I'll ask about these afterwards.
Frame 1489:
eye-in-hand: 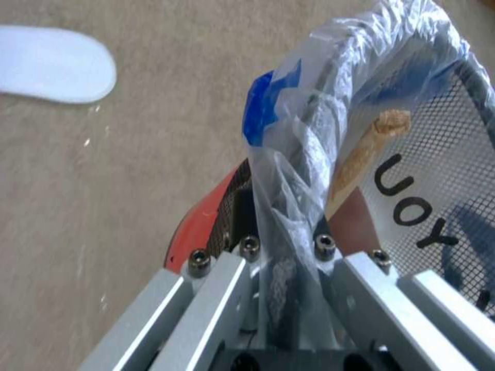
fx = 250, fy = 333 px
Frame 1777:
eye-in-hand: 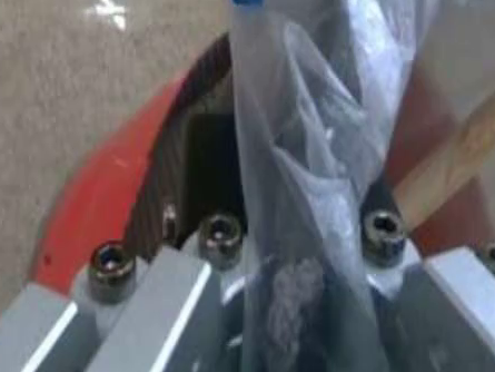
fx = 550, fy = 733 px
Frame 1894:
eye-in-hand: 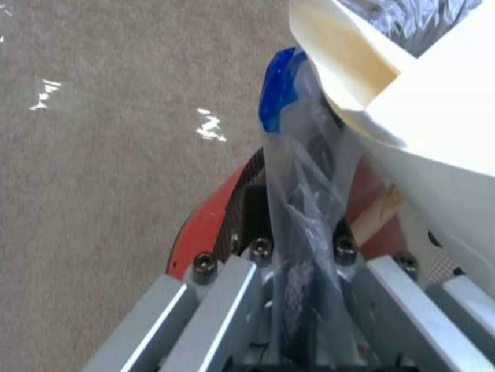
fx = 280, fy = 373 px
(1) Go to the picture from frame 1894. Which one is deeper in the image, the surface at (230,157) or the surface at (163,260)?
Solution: surface at (230,157)
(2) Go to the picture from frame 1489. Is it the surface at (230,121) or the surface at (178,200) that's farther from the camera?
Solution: surface at (230,121)
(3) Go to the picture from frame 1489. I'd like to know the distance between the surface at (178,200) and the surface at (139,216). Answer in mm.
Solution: 71
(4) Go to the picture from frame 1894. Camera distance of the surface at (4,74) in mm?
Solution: 406
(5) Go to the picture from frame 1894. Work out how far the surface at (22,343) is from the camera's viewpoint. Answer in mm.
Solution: 339
